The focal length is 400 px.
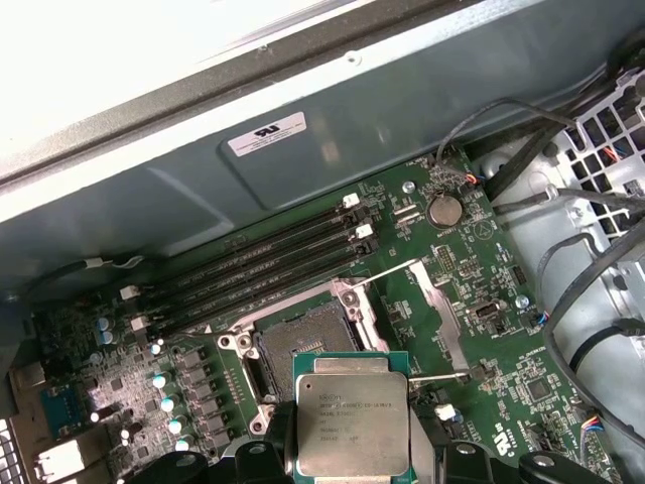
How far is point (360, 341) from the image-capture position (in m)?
0.244

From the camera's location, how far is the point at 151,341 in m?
0.246

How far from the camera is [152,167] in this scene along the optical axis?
14.3cm

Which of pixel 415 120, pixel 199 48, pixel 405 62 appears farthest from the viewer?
pixel 199 48

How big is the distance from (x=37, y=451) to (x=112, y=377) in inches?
2.03

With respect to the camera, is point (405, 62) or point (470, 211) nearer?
point (405, 62)

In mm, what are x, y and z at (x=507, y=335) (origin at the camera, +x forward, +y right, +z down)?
(246, 116, 54)

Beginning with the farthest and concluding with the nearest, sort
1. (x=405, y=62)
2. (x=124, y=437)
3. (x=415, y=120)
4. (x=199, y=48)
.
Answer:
(x=199, y=48), (x=124, y=437), (x=415, y=120), (x=405, y=62)

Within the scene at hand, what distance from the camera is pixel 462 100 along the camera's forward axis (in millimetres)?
199

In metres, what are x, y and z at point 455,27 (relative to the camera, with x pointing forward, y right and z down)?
(0.116, 0.039, -0.065)

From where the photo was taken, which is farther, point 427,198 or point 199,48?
point 199,48

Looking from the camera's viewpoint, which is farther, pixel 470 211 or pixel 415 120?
pixel 470 211

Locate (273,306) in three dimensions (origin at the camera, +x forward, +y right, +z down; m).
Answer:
(0.253, -0.030, 0.037)

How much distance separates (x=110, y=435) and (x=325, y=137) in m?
0.225

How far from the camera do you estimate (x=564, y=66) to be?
20.8 cm

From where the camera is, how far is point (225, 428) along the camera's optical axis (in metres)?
0.245

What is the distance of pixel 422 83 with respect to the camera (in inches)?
6.37

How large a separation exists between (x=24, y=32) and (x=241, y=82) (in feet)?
0.982

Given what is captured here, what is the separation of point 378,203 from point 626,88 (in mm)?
142

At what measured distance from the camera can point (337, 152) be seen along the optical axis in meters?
0.201

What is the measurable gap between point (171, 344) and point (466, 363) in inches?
7.27

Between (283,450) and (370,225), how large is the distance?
0.513 feet

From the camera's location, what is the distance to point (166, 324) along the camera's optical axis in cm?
25.4
